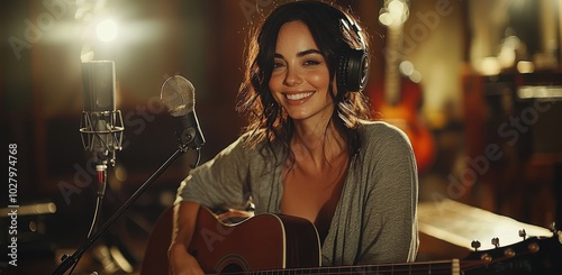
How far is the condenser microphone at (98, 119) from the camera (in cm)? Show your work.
Opposite edges: (103, 60), (100, 164)
Physical size across the view ≈ 30.1 cm
Size in pixels = √((103 − 100)² + (164 − 60)²) = 104 px
Focal length ≈ 810 px
Distance = focal length × physical size ÷ size in pixels = 810 × 30.1 ÷ 104 = 234.4 cm
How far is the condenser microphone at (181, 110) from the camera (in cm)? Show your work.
Opposite edges: (175, 75), (190, 147)
Physical size across the view ≈ 18.4 cm
Size in pixels = √((190 − 175)² + (147 − 75)²) = 74 px
Distance = focal length × physical size ÷ size in pixels = 810 × 18.4 ÷ 74 = 201.4 cm
